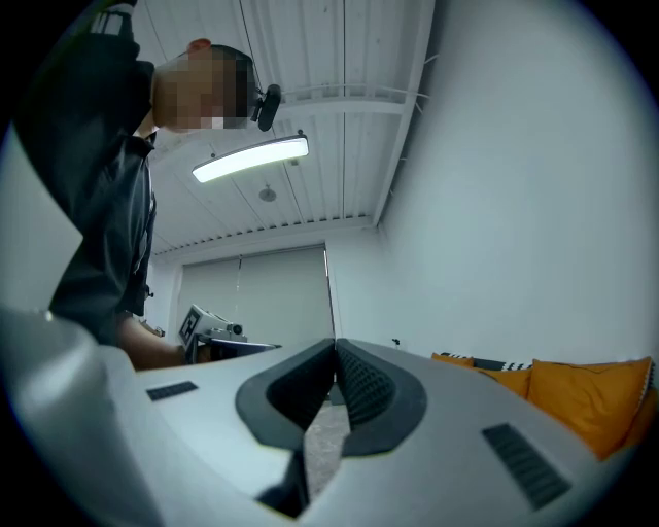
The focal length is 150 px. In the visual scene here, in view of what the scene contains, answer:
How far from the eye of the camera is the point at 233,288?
98.58 inches

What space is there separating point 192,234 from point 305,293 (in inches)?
96.31

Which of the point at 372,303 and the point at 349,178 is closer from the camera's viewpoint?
the point at 349,178

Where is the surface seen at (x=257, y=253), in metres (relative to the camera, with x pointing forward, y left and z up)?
(2.743, 1.422, 0.173)

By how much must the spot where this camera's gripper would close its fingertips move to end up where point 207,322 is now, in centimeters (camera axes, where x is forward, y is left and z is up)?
(8.2, 18.3, -3.7)

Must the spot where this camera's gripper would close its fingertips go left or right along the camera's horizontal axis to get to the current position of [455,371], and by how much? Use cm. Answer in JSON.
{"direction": "right", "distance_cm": 6.6}

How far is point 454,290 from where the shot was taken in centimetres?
106.7

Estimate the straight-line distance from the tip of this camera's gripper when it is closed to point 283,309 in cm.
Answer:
248.2

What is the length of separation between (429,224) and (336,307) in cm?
157.5

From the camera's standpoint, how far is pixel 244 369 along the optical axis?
0.058 m

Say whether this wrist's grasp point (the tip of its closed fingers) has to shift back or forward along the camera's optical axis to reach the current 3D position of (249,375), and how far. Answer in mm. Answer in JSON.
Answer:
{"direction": "back", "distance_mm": 51}

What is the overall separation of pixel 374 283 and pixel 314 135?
6.646 ft

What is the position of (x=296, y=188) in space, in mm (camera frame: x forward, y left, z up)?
(1917, 501, 981)

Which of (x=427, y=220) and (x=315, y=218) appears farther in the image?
(x=315, y=218)

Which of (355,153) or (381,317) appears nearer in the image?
(355,153)

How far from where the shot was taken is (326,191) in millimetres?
2041

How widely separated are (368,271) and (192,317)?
7.530 feet

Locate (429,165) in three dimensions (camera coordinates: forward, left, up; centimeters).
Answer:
(111.8, -84.8, 86.6)

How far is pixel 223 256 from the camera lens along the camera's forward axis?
2721mm

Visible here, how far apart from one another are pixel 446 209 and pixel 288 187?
1.796 m

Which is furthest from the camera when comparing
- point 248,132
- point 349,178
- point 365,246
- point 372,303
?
point 365,246

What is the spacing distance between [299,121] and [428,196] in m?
1.391

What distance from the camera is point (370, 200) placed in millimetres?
2279

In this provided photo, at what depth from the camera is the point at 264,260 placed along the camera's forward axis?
268.2 cm

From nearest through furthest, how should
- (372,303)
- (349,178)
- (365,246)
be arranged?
(349,178) < (372,303) < (365,246)

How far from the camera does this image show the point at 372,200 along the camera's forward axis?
228.5 centimetres

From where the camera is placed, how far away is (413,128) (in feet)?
3.831
